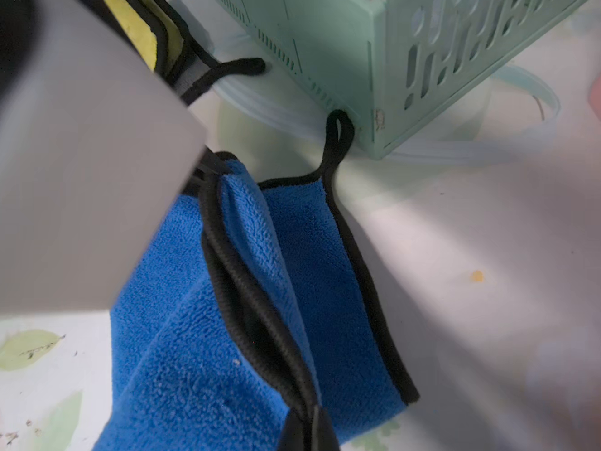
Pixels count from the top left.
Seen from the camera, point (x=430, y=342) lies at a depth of 15.1 centimeters.
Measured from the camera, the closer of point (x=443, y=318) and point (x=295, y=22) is point (x=443, y=318).
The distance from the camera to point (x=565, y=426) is 12.6 centimeters.
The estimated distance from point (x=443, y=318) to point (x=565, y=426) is 6.1 centimeters.
